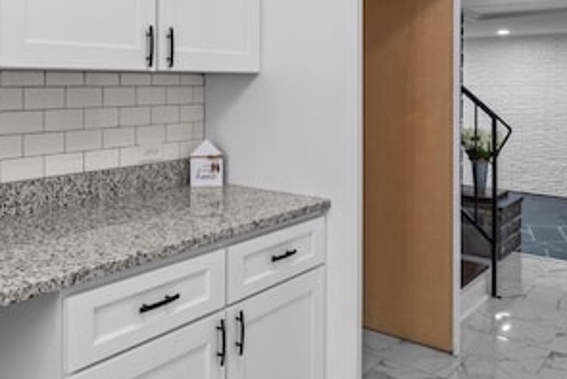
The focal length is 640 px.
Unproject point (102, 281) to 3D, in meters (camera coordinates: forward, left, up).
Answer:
(1.54, 0.43, -0.22)

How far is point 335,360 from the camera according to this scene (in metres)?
2.44

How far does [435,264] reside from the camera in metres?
3.30

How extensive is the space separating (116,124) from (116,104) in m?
0.07

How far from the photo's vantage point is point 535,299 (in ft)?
13.6

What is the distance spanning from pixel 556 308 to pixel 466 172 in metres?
4.38

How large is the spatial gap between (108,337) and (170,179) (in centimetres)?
104

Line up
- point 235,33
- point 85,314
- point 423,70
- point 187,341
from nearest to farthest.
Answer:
point 85,314
point 187,341
point 235,33
point 423,70

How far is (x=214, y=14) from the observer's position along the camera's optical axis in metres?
2.20

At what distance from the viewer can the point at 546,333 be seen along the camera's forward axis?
141 inches

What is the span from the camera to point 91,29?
1.80 m

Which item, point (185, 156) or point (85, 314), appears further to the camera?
point (185, 156)

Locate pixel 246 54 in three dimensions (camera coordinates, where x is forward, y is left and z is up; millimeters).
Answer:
(2369, 139, 506)

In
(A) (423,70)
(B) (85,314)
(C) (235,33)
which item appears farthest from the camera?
(A) (423,70)

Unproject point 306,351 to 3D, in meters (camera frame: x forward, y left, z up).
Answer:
(2.33, -0.08, -0.56)

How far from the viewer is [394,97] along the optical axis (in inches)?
129

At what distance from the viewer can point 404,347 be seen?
11.1 ft

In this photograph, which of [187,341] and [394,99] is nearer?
[187,341]

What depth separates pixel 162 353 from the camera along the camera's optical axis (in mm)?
1718

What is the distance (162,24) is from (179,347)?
0.99m

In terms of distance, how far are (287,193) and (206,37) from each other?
2.14 feet

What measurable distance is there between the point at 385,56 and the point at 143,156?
145 centimetres

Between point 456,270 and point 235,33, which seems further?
point 456,270
